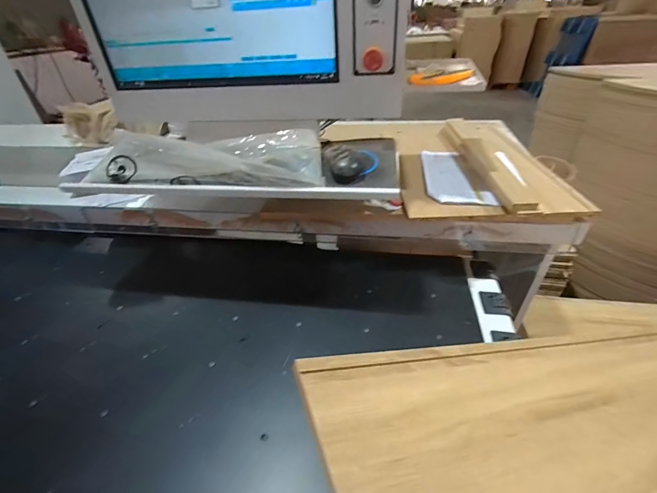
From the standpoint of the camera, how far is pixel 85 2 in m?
0.669

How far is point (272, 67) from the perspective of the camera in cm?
65.0

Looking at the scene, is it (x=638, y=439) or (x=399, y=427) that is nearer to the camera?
(x=399, y=427)

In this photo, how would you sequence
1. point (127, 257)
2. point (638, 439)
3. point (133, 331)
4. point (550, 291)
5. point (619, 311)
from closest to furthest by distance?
point (638, 439), point (133, 331), point (127, 257), point (619, 311), point (550, 291)

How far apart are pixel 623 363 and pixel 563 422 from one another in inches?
9.82

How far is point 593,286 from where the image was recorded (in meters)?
1.640

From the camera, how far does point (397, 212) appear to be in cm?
68.6

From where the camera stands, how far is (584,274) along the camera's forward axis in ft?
5.483

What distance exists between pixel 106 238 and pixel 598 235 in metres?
2.036

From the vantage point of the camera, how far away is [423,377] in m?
0.410

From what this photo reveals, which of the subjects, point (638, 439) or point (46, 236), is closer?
point (638, 439)

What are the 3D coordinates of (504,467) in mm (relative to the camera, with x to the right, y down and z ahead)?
(180, 226, 337)

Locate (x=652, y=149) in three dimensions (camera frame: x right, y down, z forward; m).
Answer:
(1.385, -0.414, 1.408)

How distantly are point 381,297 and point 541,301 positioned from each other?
0.755 meters

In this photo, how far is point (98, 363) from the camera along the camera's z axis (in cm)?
56.6

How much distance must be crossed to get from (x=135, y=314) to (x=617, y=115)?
6.364ft

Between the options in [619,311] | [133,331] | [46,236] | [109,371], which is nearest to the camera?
[109,371]

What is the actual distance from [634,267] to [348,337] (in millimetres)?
1663

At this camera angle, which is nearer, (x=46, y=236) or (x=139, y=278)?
(x=139, y=278)

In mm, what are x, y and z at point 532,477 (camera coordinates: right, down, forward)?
(208, 235, 336)

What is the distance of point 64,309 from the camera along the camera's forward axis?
0.685 metres

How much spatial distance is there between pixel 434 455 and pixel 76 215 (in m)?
0.957

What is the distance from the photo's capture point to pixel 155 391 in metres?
0.528
